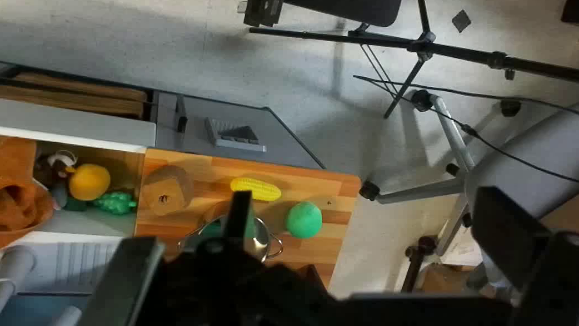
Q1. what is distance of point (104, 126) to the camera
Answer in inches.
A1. 26.4 inches

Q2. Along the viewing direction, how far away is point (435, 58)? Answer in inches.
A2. 52.2 inches

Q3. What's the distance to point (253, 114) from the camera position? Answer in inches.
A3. 42.8 inches

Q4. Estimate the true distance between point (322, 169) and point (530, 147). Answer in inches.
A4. 17.5 inches

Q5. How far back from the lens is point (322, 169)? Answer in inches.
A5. 28.8 inches

